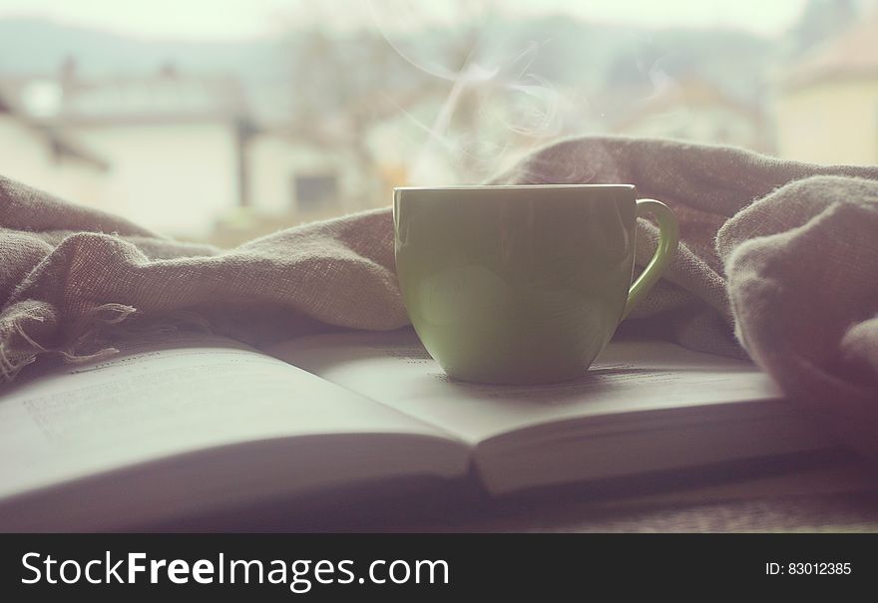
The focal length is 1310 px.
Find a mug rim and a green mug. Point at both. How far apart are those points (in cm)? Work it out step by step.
Mug rim: pixel (507, 186), depth ~ 48.5 cm
Green mug: pixel (523, 274), depth ~ 49.2 cm
Offset in the image plane ~ 3.3 cm
Depth offset = 49.2 - 48.5 = 0.7 cm
Straight-line distance = sqrt(offset in the image plane**2 + depth offset**2) = sqrt(3.3**2 + 0.7**2) = 3.4 cm
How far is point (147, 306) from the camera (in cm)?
58.2
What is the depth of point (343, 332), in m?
0.633
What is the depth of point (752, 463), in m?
0.457
